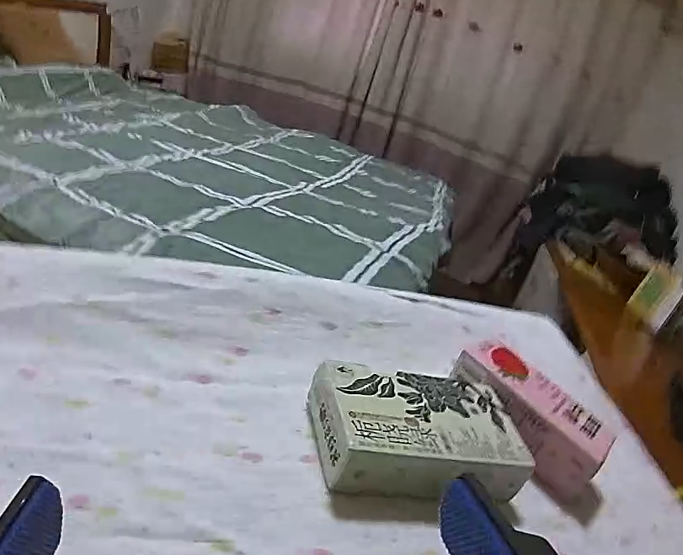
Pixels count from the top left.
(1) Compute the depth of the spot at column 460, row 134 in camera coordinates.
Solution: 287.2 centimeters
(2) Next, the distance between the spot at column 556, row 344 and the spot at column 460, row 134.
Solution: 260.1 centimeters
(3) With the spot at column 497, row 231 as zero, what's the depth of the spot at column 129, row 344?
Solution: -266.3 centimeters
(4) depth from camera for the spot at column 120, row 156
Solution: 125.0 centimeters
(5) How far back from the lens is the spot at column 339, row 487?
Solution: 23.6 centimeters
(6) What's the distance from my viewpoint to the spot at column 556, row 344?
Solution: 47.6 centimeters
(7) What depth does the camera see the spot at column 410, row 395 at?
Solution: 28.3 centimeters
